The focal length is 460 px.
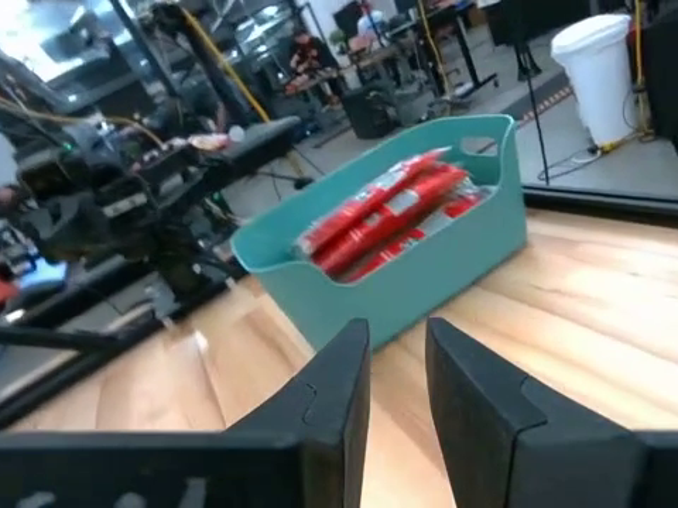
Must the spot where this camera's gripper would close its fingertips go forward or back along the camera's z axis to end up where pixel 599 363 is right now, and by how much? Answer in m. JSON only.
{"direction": "forward", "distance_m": 0.178}

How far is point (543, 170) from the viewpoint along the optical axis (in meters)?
2.553

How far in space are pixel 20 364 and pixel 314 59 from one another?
4.529m

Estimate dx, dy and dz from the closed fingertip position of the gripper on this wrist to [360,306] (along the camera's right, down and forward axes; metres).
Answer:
(0.003, 0.025, 0.268)

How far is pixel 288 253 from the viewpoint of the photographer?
506 millimetres

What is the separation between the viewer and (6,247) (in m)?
0.510

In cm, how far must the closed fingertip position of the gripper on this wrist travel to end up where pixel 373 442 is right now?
23.9

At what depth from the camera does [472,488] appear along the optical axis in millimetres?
77

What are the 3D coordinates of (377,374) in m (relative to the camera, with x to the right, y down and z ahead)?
(0.033, 0.101, 0.379)

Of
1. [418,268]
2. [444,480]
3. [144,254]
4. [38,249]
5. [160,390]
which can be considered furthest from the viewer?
[144,254]

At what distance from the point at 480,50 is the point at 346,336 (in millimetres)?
5773

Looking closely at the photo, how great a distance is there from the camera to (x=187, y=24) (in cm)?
125.2

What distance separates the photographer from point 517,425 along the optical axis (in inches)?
2.37

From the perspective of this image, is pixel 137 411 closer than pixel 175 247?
Yes

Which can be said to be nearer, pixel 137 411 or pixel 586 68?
pixel 137 411

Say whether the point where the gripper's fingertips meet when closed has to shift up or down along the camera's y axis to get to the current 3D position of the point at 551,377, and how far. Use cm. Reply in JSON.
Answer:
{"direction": "down", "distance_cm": 6.3}

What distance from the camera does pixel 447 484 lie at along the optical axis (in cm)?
26.6

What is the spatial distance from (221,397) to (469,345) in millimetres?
420

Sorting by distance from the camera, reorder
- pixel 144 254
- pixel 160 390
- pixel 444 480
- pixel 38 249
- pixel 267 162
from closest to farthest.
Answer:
1. pixel 444 480
2. pixel 38 249
3. pixel 160 390
4. pixel 144 254
5. pixel 267 162

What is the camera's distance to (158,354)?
624mm

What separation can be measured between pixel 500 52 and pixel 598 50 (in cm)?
309.0

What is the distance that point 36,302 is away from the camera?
927 millimetres

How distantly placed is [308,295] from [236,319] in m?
0.272

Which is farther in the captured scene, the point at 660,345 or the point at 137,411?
the point at 137,411

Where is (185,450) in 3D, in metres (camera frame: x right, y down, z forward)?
(-0.011, 0.015, 0.035)

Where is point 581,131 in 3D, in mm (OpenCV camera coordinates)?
(1497, -754, 2742)

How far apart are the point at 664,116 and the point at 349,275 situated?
2344 mm
